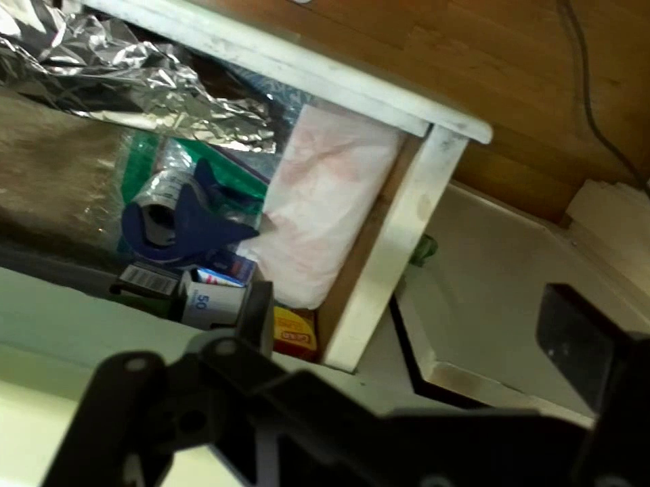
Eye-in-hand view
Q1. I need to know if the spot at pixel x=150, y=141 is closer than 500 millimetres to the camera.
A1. yes

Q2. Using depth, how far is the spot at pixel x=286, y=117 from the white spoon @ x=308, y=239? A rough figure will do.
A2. not found

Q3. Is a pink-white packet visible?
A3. yes

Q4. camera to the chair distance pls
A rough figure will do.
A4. not visible

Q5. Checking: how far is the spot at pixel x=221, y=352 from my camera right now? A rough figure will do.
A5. 112 millimetres

